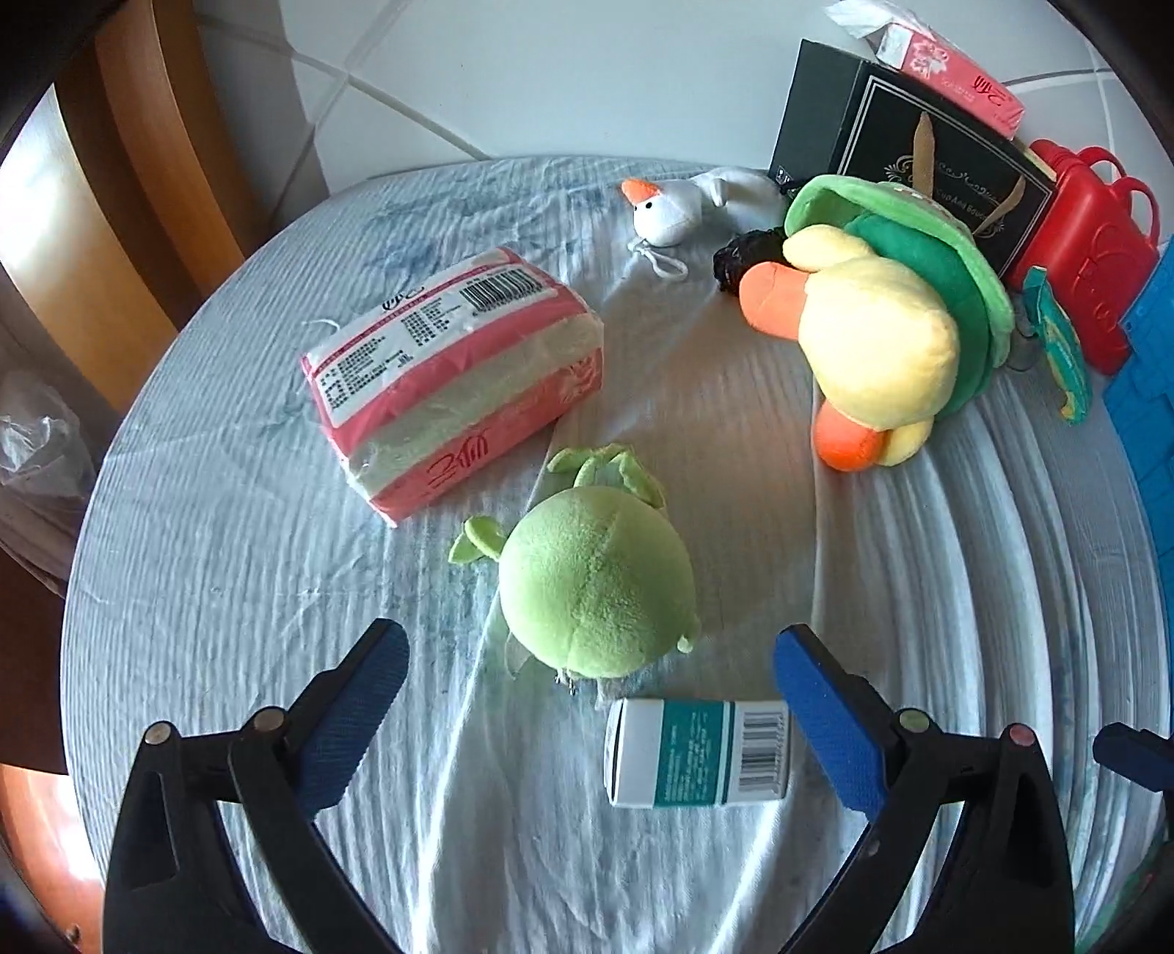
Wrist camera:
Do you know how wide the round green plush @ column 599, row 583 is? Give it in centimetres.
Around 6.4 centimetres, I'd say.
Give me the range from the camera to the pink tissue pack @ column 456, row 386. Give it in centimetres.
Approximately 15.8 centimetres.
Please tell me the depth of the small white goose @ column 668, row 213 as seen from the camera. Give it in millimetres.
Roughly 255 millimetres.
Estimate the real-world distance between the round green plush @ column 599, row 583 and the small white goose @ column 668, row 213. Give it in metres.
I'd say 0.251 metres.
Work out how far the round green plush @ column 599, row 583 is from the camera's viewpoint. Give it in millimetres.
That's 134 millimetres.
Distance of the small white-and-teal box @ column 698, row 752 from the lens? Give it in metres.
0.122 metres from the camera.
